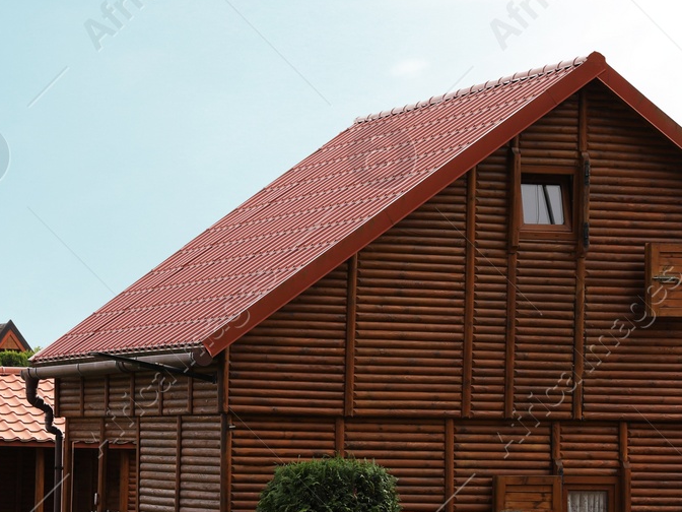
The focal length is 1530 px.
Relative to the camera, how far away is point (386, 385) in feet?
52.0

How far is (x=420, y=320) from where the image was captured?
1608 cm

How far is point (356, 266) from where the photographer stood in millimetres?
15797

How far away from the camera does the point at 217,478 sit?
600 inches

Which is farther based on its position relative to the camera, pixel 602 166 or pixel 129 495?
pixel 129 495

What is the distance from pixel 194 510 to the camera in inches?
619

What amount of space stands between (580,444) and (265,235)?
454 cm

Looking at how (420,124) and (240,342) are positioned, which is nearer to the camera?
(240,342)

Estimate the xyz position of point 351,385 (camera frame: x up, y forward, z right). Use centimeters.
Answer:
(-132, 1565, 11)

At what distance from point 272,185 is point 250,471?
6.74 m

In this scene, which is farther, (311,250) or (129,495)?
(129,495)

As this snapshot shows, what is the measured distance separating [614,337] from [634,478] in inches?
60.7

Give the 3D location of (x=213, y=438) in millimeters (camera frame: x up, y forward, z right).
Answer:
(-1851, 15431, -1289)

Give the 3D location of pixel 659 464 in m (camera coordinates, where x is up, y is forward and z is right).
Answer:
(-2.27, 16.92, 3.44)

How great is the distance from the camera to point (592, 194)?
55.4 feet

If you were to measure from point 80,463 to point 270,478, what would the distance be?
824 cm

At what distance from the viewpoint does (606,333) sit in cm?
1681

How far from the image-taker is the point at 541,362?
16510 millimetres

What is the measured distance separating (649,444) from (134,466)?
666 cm

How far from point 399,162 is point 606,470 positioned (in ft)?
13.7

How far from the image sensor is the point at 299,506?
536 inches
